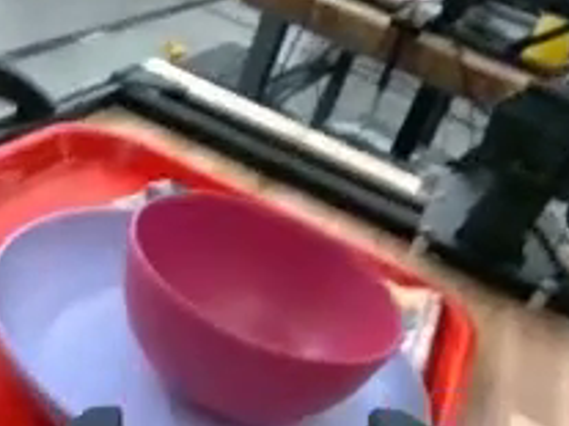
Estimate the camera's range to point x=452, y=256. around 79.1 cm
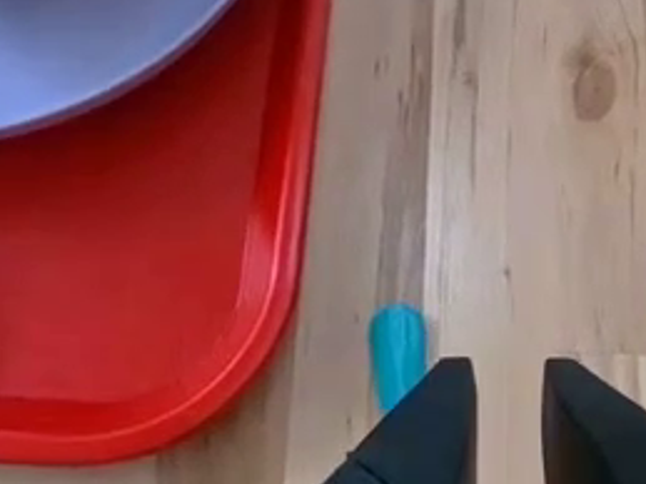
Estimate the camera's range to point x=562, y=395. around 9.1 cm
